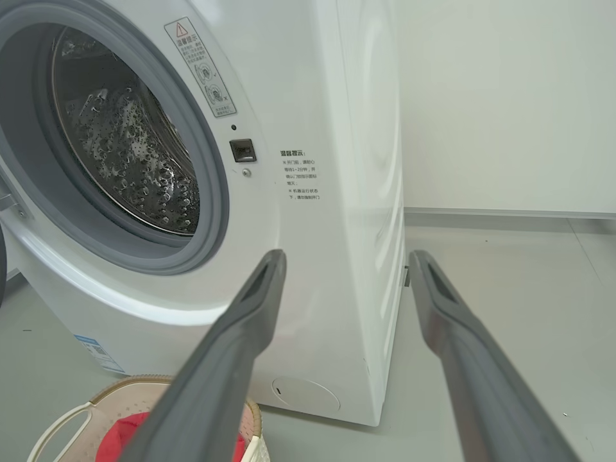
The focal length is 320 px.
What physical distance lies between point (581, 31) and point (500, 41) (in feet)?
0.51

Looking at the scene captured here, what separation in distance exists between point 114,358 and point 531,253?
100.6 centimetres

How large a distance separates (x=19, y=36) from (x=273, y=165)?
301 millimetres

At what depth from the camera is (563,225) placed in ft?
2.82

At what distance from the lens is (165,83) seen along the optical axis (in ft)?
0.94

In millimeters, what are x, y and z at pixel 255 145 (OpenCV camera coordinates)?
(-49, -76, 291)

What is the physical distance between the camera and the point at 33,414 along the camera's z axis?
0.62 m

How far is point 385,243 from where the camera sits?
0.49 m

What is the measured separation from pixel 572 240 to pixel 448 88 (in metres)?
0.53

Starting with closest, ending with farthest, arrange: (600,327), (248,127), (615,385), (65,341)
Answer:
1. (248,127)
2. (615,385)
3. (600,327)
4. (65,341)

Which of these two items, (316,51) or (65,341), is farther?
(65,341)

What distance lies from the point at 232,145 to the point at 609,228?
1.05 meters

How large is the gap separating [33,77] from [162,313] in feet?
1.09

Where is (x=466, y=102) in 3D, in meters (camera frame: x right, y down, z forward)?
(0.382, -0.314, 0.757)

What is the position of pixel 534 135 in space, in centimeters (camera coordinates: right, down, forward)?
(54.9, -23.7, 73.4)

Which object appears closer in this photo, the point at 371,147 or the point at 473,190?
the point at 371,147

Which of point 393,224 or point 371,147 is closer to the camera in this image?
point 371,147

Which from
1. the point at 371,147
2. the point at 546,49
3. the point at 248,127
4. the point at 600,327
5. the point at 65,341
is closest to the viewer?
the point at 248,127

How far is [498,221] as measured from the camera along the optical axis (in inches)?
37.25

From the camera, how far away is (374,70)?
376mm

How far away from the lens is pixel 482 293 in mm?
698

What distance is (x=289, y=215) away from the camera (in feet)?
0.97

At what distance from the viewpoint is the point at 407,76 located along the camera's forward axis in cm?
77.5
